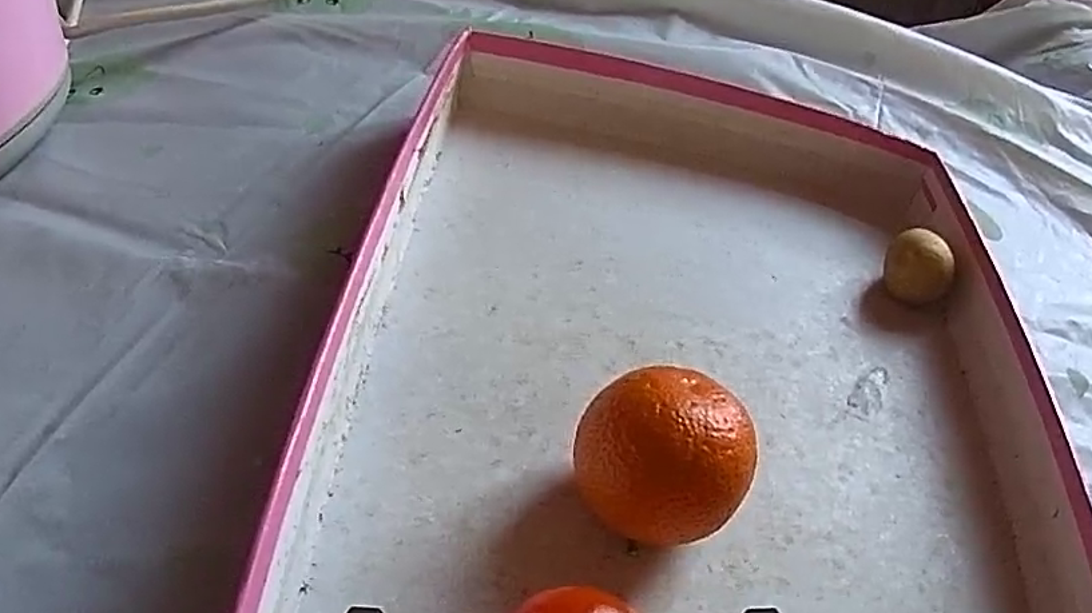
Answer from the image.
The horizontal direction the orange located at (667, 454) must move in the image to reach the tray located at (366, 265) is left.
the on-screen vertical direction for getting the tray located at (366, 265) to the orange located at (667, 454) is down
